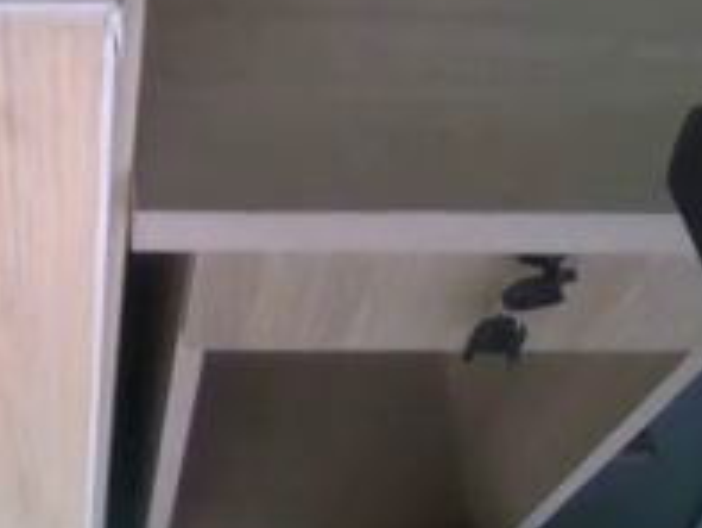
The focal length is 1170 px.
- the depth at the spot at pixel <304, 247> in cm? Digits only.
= 47.2
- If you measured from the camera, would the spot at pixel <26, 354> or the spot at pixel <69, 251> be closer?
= spot at pixel <69, 251>
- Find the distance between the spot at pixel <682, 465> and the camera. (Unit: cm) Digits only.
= 125.8
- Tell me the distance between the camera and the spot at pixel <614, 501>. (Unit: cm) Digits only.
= 122.4
